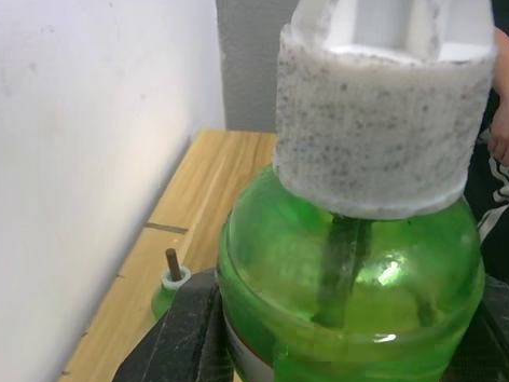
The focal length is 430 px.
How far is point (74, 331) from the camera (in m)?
0.32
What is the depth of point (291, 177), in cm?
5.7
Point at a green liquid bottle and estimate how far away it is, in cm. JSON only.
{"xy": [388, 331], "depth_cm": 5.9}
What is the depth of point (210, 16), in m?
0.64
